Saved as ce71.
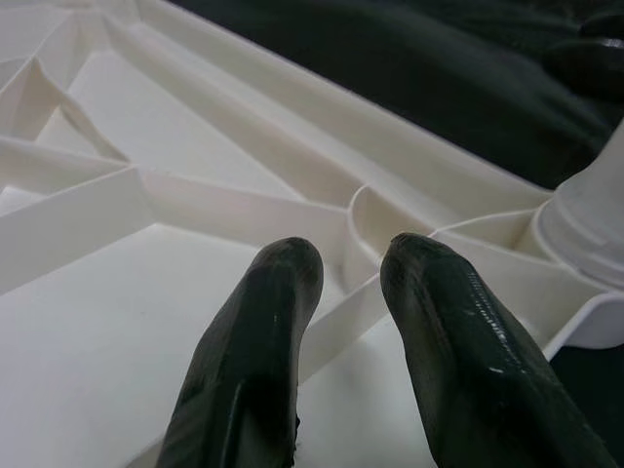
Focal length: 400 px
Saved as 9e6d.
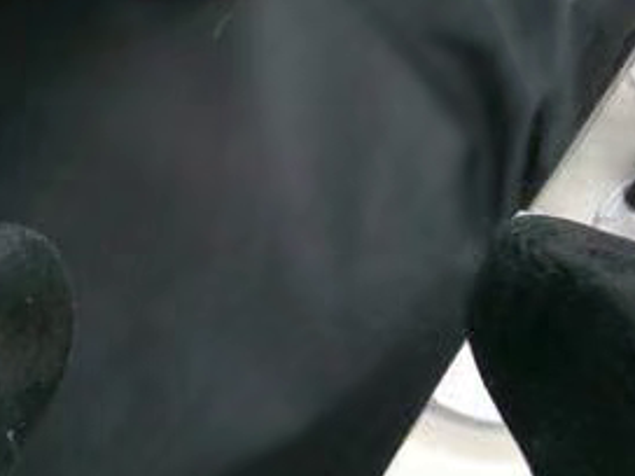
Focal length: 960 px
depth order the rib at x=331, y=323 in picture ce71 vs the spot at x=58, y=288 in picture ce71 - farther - The spot at x=58, y=288 in picture ce71.
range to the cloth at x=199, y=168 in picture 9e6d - 6 inches.
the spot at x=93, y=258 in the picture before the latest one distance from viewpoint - 6 inches.
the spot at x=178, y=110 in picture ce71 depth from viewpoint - 9 inches.
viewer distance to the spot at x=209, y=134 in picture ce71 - 9 inches.
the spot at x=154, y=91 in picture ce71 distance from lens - 10 inches.
